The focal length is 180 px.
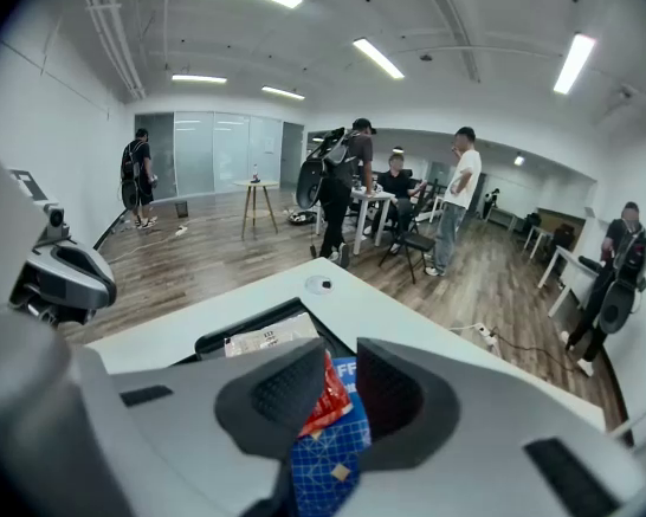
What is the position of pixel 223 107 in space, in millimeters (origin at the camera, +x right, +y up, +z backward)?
(-2750, 3910, -3549)

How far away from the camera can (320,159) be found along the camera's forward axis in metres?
1.362

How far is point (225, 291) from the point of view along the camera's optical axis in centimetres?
145.4

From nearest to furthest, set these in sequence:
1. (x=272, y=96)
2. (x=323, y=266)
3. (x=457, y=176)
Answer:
(x=323, y=266)
(x=457, y=176)
(x=272, y=96)

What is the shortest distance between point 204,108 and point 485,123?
6.393m

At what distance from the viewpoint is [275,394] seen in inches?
2.89

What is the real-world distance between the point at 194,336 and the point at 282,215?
3.191 metres

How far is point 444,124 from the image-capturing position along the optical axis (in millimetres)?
2625

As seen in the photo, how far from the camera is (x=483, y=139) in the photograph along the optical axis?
2192 mm

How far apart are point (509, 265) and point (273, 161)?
21.451ft

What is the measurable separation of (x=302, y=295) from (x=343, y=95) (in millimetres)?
5841

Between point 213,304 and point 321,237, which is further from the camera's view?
point 321,237

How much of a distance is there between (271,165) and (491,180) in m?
6.633

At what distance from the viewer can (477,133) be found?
2228 millimetres

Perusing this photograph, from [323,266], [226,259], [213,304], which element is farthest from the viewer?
[226,259]

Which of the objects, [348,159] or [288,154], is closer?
[348,159]

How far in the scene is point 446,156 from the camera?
3.431 m

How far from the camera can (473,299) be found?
1472 millimetres

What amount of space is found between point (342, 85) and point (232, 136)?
339.2 cm

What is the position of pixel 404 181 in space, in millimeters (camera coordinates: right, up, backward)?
(1127, 1085, -2221)

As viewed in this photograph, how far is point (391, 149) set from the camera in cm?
419.9

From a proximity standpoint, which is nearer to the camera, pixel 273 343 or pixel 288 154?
pixel 273 343

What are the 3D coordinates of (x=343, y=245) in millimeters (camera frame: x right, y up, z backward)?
(198, 124, -1705)
